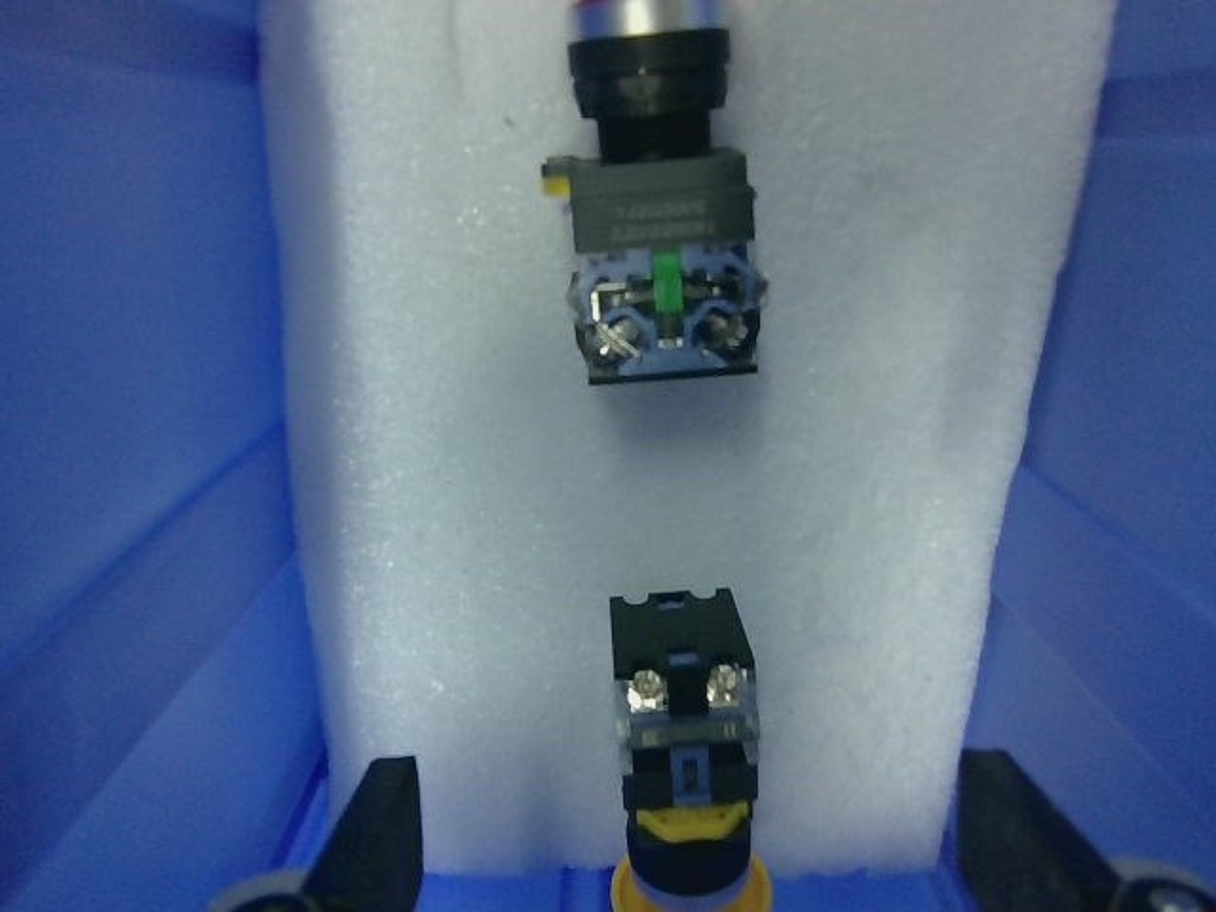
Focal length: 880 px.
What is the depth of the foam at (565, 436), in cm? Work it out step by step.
Physical size ≈ 16.4 cm
Opposite edges: (291, 436), (1023, 436)
Size in the image = 1023 - 291 = 732 px
Distance = focal length * physical size / size in the image = 880 * 16.4 / 732 = 19.7 cm
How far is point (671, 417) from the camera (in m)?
0.20
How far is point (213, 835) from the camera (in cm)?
17.8
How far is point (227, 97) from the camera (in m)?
0.17
